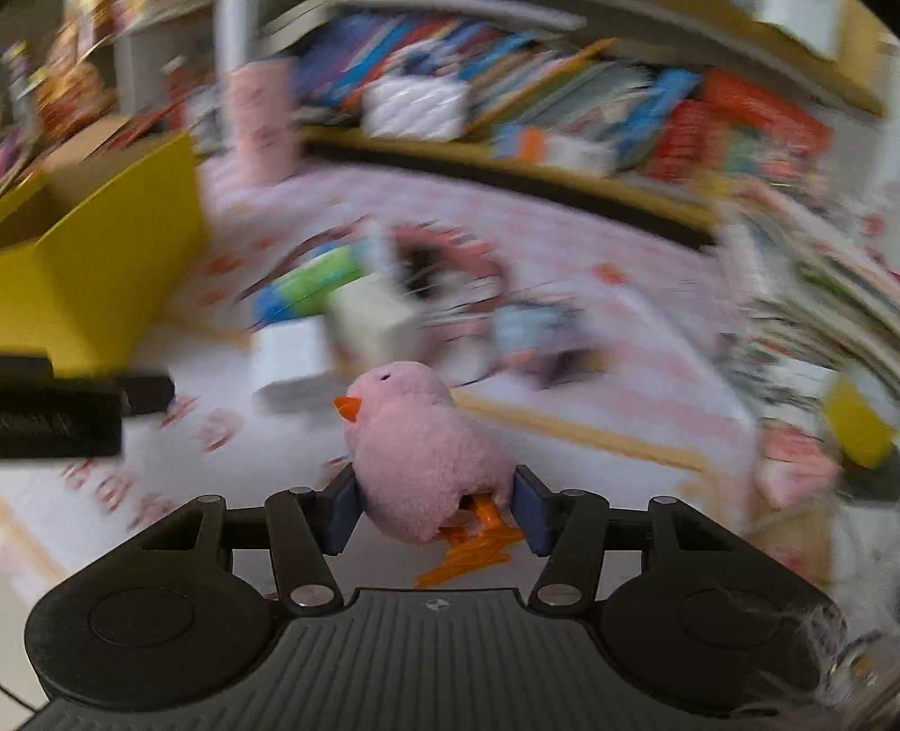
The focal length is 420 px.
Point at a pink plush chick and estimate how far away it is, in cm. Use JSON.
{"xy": [432, 473], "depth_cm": 11.7}
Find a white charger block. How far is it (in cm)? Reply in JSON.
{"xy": [376, 321], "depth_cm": 23.8}
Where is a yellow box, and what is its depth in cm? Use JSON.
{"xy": [98, 237], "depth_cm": 19.9}
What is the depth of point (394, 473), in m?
0.119
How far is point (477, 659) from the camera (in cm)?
4.4
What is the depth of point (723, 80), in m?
0.371
